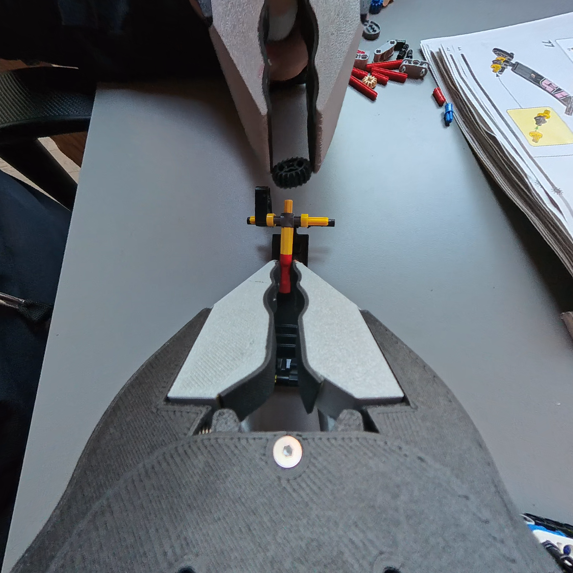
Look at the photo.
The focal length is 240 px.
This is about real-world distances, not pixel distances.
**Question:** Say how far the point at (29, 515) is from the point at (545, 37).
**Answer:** Around 50.2 cm.

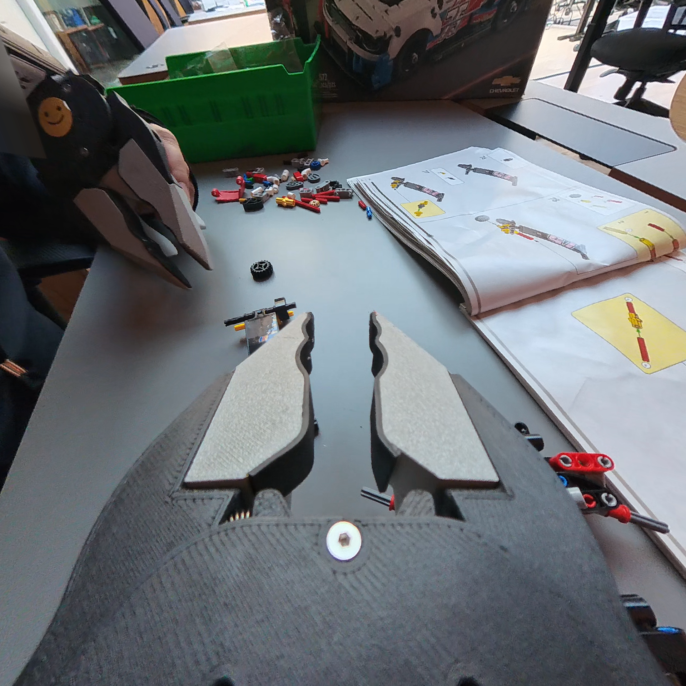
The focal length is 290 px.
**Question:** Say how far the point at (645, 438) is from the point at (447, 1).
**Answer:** Around 64.9 cm.

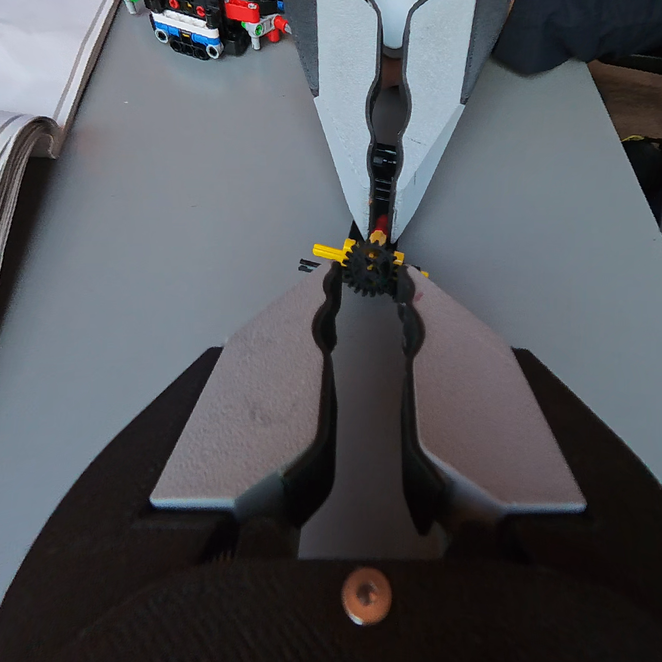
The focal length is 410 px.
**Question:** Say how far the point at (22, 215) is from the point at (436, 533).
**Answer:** Around 22.2 cm.

